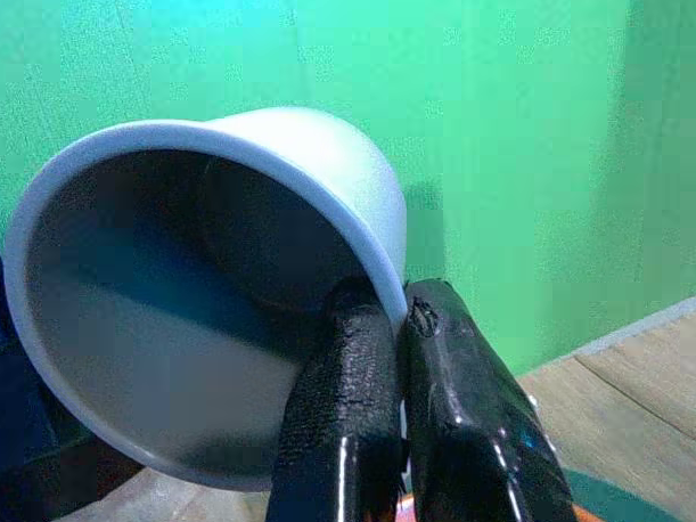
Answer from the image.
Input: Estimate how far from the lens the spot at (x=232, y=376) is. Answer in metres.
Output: 0.127
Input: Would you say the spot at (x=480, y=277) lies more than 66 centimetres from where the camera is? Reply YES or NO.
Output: NO
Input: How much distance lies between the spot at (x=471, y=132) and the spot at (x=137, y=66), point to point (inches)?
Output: 7.4
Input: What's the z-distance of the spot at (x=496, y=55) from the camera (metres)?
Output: 0.274
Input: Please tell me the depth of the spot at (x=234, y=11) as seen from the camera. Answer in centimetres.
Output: 21.2
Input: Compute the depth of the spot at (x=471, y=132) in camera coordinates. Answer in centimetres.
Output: 28.9
